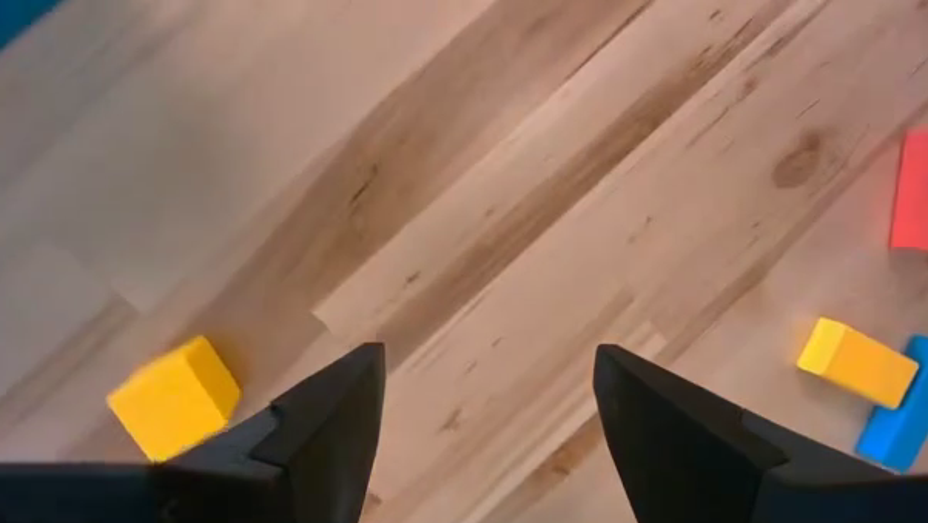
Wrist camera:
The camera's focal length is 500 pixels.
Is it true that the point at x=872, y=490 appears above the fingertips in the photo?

no

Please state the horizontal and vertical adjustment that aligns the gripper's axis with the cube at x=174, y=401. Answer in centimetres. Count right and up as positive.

[-11.0, -4.5]

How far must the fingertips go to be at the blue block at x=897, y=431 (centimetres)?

29.8

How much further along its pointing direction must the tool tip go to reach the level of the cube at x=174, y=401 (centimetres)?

5.5

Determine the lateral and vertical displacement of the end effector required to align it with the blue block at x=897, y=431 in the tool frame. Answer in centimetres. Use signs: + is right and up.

[23.8, -11.7]

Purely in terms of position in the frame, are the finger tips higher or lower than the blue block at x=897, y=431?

higher

